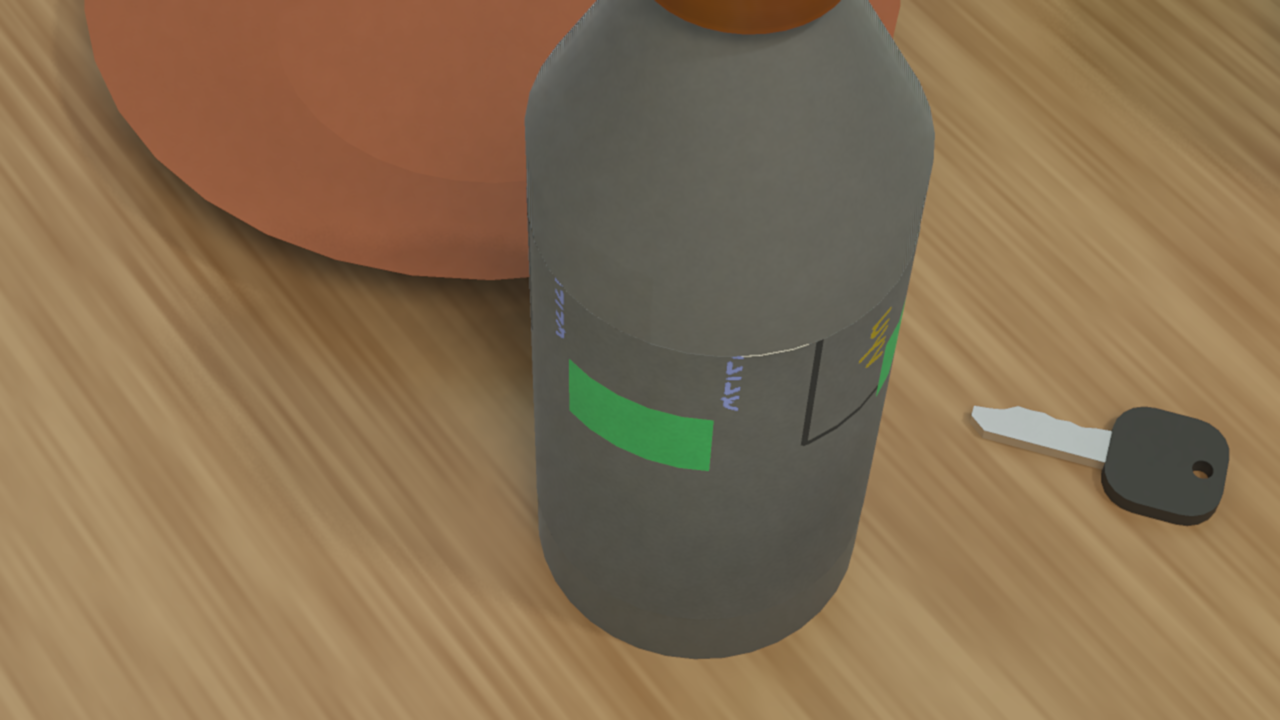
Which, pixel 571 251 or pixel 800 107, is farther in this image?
pixel 571 251

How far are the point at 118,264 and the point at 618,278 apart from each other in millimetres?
165

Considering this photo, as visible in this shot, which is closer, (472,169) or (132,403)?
(132,403)

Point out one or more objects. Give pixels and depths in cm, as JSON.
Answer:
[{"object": "key", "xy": [1129, 456], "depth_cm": 39.9}]

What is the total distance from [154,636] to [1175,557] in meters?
0.18

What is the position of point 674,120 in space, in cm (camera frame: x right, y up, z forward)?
(0.4, 3.1, 27.9)

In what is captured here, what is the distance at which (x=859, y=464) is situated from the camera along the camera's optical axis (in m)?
0.35

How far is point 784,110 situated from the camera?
0.910ft

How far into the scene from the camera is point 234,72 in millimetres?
442

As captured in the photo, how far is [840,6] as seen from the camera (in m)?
0.28

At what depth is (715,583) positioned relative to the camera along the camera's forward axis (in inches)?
13.96

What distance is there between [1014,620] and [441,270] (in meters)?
0.12

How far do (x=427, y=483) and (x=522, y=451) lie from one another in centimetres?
1.9

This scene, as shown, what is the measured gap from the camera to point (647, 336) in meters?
0.30

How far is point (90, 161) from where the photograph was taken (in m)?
0.44

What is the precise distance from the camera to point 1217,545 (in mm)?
393

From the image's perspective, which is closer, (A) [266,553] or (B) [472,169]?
(A) [266,553]

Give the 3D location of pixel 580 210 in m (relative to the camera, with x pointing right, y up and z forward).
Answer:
(-0.008, 0.020, 0.292)
